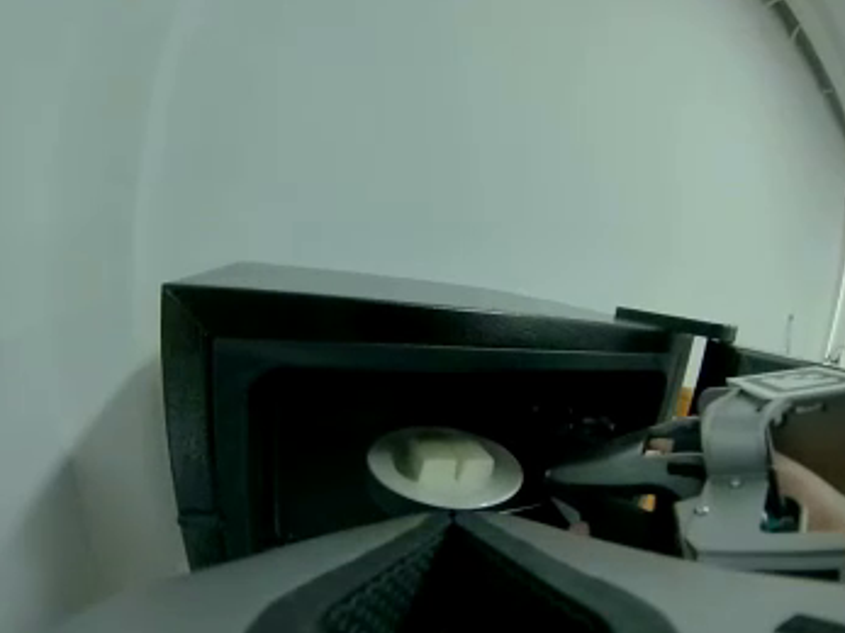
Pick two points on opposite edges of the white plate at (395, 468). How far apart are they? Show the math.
Physical size ~ 15.2 cm
Edge pixels: (366, 457), (523, 480)
Apparent size = sqrt((523 - 366)**2 + (480 - 457)**2) = 159 px
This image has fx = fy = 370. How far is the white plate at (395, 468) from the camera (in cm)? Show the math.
Depth = focal length * physical size / apparent size = 370 * 15.2 / 159 = 35.4 cm
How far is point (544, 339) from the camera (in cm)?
21.6
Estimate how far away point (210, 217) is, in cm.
50.5
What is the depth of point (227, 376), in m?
0.141
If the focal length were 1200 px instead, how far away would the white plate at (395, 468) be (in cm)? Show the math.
Depth = focal length * physical size / apparent size = 1200 * 15.2 / 159 = 114.7 cm
